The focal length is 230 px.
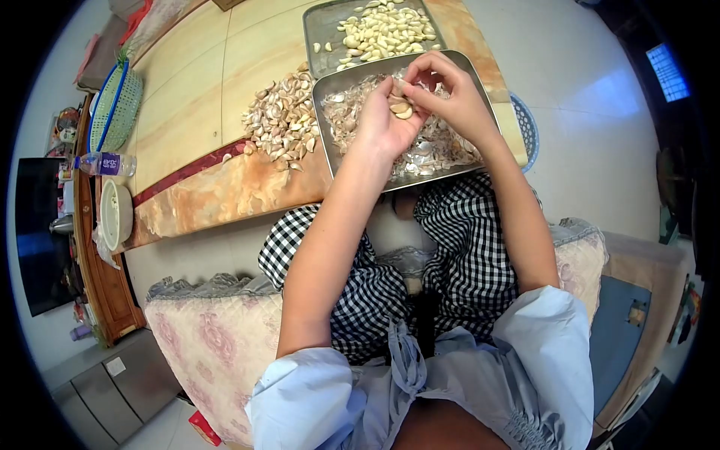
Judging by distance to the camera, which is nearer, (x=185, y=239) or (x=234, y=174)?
(x=234, y=174)

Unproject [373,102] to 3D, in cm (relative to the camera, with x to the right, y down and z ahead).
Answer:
(1.5, -12.4, 21.6)

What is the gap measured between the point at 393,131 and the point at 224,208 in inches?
13.21

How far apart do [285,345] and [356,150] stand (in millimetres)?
226

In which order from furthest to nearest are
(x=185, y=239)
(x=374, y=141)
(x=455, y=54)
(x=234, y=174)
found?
(x=185, y=239) > (x=234, y=174) > (x=455, y=54) > (x=374, y=141)

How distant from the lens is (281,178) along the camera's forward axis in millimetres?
361

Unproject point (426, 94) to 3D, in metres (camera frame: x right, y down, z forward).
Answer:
(0.067, -0.127, 0.197)

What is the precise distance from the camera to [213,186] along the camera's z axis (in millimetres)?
386

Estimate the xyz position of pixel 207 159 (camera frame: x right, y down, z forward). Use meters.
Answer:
(-0.304, -0.125, 0.378)

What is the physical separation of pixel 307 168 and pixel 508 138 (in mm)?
343

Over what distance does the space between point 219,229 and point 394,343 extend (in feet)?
3.111

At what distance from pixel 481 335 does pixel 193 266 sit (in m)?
1.228

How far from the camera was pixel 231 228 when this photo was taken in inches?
35.85

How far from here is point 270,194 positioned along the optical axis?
36.7 cm

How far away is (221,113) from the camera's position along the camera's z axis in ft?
1.203

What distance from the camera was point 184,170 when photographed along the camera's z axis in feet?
1.301

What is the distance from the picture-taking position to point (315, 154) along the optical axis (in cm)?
35.1

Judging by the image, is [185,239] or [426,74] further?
[185,239]

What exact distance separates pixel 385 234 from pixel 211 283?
2.148 feet

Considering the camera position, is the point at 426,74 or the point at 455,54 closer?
the point at 426,74

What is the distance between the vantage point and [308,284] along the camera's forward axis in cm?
24.1

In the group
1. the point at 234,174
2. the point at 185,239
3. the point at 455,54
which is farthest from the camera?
the point at 185,239

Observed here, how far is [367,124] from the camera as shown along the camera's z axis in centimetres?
21.6
